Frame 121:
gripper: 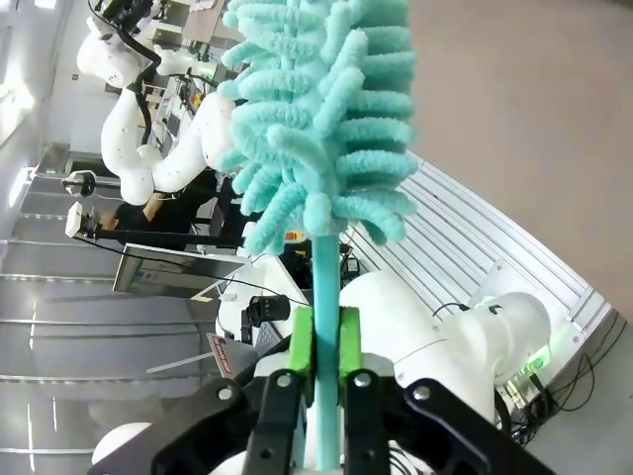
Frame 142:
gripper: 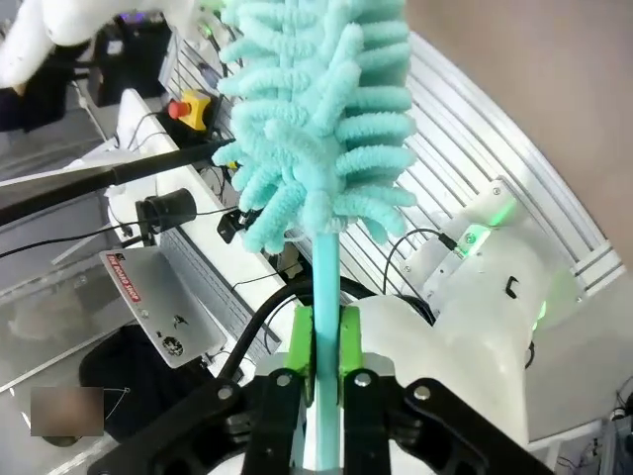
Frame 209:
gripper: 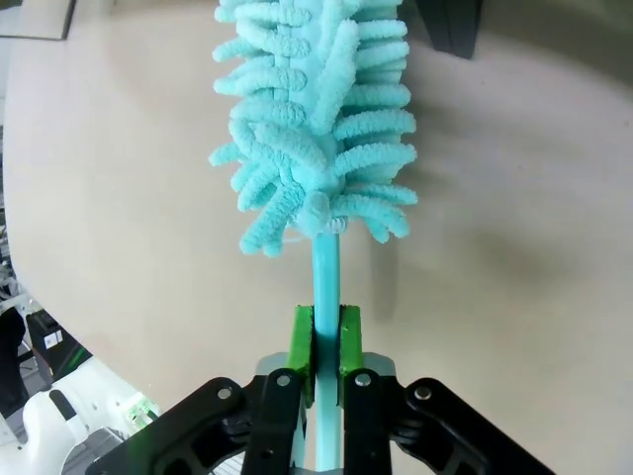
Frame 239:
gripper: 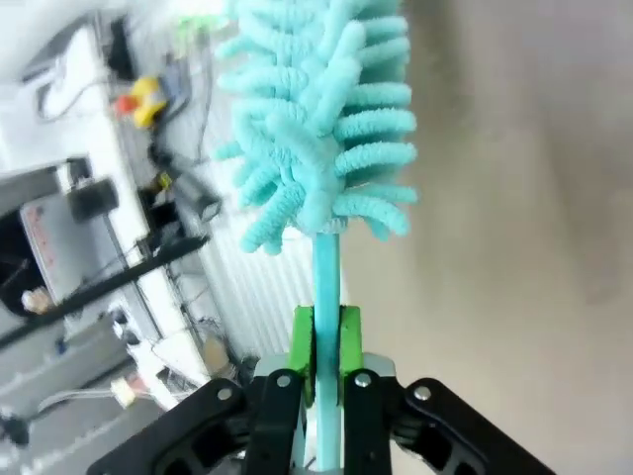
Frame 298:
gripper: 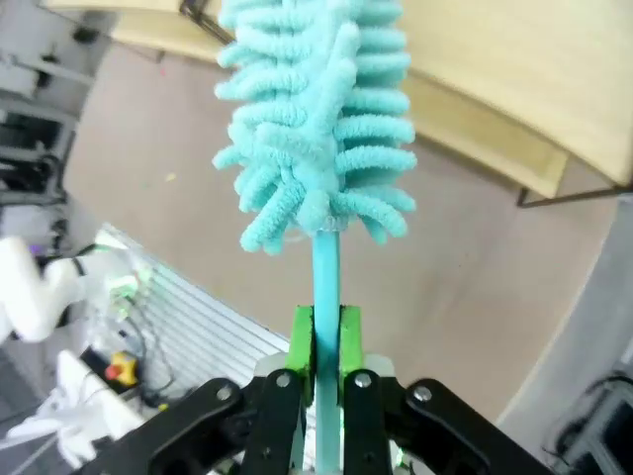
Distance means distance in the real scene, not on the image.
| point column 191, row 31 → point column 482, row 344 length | 71.6 cm |
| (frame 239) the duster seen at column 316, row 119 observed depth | 10.1 cm |
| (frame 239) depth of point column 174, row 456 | 7.8 cm |
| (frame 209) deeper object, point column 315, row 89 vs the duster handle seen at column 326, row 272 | the duster handle seen at column 326, row 272 |
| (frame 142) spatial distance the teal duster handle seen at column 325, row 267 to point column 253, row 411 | 5.4 cm |
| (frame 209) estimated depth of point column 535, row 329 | 18.3 cm |
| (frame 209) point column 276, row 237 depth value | 11.8 cm |
